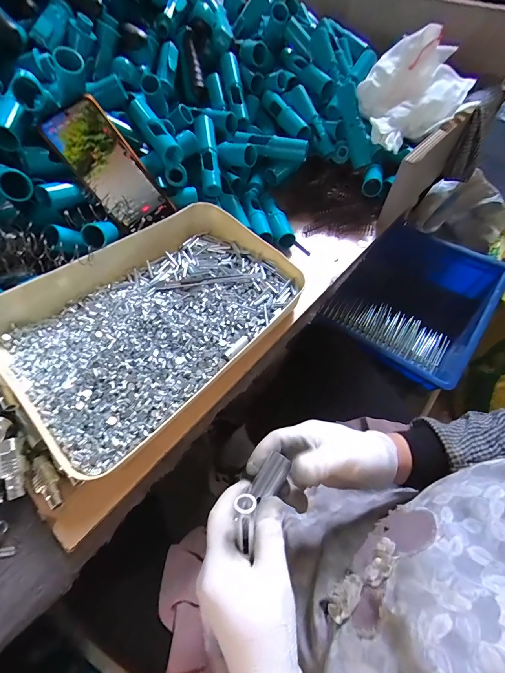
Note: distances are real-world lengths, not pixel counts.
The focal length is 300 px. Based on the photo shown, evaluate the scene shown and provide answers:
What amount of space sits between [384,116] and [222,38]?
30.5 cm

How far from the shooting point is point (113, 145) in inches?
14.64

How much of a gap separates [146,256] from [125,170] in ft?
0.355

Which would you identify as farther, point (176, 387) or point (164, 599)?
point (164, 599)

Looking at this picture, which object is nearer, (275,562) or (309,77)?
(275,562)

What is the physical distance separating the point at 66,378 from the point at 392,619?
32.3cm

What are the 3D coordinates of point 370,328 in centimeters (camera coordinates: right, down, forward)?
(27.2, -1.8, 68.9)

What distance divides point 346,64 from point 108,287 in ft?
1.976

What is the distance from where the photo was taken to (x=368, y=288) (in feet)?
2.900

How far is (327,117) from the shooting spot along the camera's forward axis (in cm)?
50.4

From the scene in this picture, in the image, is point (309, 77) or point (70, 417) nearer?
point (70, 417)

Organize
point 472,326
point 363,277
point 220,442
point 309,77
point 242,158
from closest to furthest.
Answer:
point 242,158 < point 309,77 < point 472,326 < point 220,442 < point 363,277

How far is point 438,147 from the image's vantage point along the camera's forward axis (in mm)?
568

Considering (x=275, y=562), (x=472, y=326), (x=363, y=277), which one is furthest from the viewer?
(x=363, y=277)

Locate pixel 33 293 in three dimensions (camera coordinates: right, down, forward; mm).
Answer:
(-240, -47, 327)

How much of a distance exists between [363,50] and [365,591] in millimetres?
794

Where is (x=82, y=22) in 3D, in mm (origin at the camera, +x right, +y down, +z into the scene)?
(-232, -428, 407)

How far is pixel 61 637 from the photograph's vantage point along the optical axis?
405mm

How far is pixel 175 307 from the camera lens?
36.8 cm

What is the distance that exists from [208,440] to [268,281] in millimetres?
522

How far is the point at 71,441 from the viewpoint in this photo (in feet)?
0.877

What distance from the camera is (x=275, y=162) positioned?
19.83 inches

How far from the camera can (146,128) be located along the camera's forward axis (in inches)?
15.58
